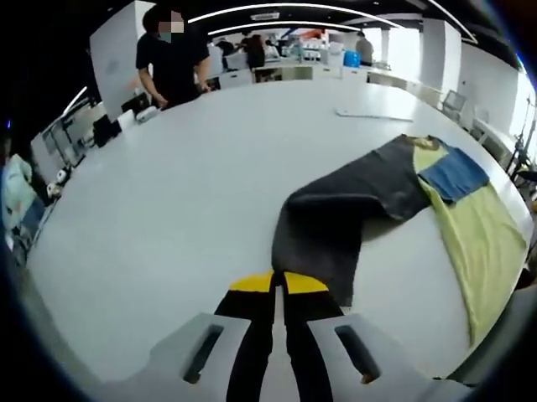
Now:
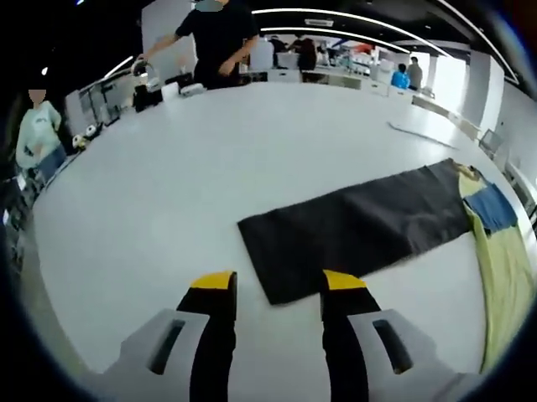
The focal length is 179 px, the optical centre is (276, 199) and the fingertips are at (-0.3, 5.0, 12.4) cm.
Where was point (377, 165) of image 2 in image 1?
[329, 155]
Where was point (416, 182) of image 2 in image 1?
[363, 170]
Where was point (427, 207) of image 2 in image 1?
[376, 193]
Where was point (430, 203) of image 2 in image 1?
[378, 188]
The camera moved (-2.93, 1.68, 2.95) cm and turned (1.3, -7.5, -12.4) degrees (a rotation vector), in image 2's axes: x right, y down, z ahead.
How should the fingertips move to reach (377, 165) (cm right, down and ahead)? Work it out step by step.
Match in image 1: (329, 155)
Lens distortion: too large to triangulate
Depth by eye ≈ 24.5 cm
Right of the camera ≈ 15.9 cm
Down from the camera ≈ -5.3 cm
From the fingertips = (right, down, depth) - fingertips = (15.9, -5.3, 24.5) - (-0.3, 5.0, 12.4) = (16.2, -10.3, 12.1) cm
Would the fingertips close on that exact spot? no
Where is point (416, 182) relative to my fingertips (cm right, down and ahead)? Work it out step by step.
Match in image 1: (363, 170)
Lens distortion: too large to triangulate
Depth by eye ≈ 19.2 cm
Right of the camera ≈ 19.5 cm
Down from the camera ≈ -2.4 cm
From the fingertips = (right, down, depth) - fingertips = (19.5, -2.4, 19.2) - (-0.3, 5.0, 12.4) = (19.8, -7.4, 6.8) cm
Would the fingertips close on that exact spot? no
